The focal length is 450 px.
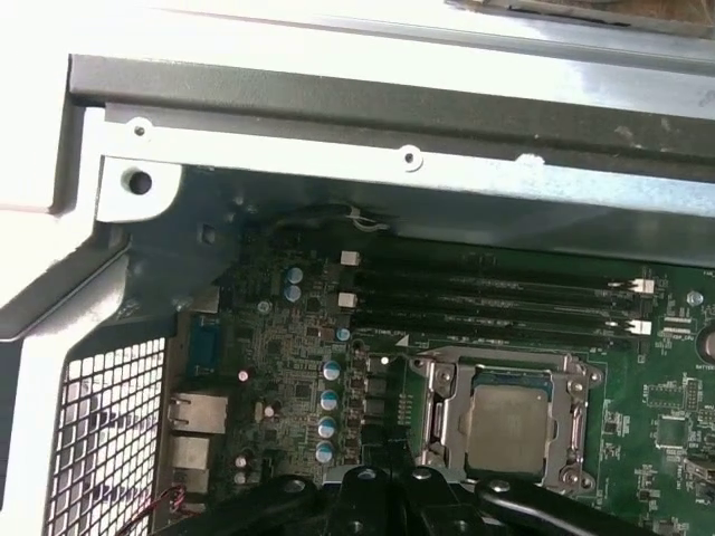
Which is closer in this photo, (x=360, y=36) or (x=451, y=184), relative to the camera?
(x=451, y=184)

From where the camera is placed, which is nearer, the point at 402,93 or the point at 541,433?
the point at 402,93

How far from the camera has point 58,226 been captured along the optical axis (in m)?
0.08

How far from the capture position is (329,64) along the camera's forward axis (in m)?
0.26

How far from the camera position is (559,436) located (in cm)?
22.5

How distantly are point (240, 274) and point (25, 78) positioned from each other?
0.502 ft

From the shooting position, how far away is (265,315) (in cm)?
22.8

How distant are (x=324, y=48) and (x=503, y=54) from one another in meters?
0.10

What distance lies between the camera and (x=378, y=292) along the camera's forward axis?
0.752ft

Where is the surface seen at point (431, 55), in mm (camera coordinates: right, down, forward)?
(45, -128, 258)

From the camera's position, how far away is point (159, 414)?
19.0 cm

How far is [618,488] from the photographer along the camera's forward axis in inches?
9.13

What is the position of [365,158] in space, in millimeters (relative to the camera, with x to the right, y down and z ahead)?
(2, -21, 82)

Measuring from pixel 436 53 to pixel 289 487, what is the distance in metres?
0.24

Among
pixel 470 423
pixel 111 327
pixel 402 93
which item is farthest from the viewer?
pixel 470 423

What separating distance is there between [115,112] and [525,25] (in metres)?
0.26

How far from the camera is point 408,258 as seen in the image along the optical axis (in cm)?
23.2

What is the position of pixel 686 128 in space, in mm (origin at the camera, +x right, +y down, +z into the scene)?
(63, -27, 83)

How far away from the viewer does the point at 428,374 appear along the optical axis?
0.23m

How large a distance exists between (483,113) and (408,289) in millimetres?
154

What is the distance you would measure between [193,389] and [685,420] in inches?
10.00

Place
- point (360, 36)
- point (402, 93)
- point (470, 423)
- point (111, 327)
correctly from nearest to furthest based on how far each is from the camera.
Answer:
point (402, 93), point (111, 327), point (470, 423), point (360, 36)
